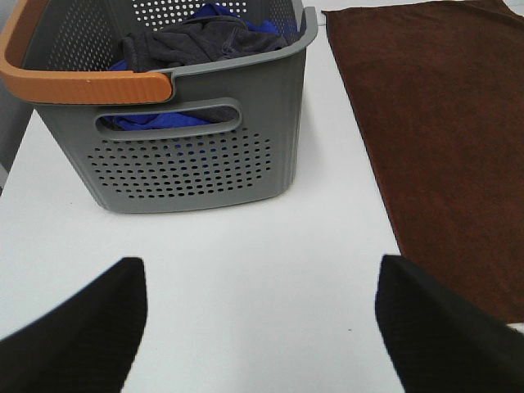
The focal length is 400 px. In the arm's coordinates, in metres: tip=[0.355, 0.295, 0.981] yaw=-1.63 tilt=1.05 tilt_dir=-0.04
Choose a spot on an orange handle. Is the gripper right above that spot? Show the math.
Orange handle: at (83, 82)
Going straight down, the gripper lands: below the image
Gap right in the image ≈ -0.132 m
Gap up in the image ≈ 0.195 m
Image right, in the arm's axes = (cos(yaw), sin(yaw)) = (cos(-1.63), sin(-1.63)) = (-0.059, -0.998)
Image up, in the arm's axes = (-sin(yaw), cos(yaw)) = (0.998, -0.059)
Move = gap right · image right + gap up · image up = -0.132 · (-0.059, -0.998) + 0.195 · (0.998, -0.059) = (0.202, 0.120) m
Target = tip + move = (0.355, 0.295) + (0.202, 0.120) = (0.557, 0.415) m
Length of the move = √(0.202² + 0.120²) = 0.235 m
Lined up (within 0.02 m)? 0.235 ≥ 0.02, so no
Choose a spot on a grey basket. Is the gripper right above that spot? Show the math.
Grey basket: at (181, 156)
Going straight down, the gripper lands: below the image
Gap right in the image ≈ -0.076 m
Gap up in the image ≈ 0.202 m
Image right, in the arm's axes = (cos(yaw), sin(yaw)) = (cos(-1.63), sin(-1.63)) = (-0.059, -0.998)
Image up, in the arm's axes = (-sin(yaw), cos(yaw)) = (0.998, -0.059)
Move = gap right · image right + gap up · image up = -0.076 · (-0.059, -0.998) + 0.202 · (0.998, -0.059) = (0.206, 0.064) m
Target = tip + move = (0.355, 0.295) + (0.206, 0.064) = (0.561, 0.359) m
Length of the move = √(0.206² + 0.064²) = 0.216 m
Lined up (within 0.02 m)? 0.216 ≥ 0.02, so no
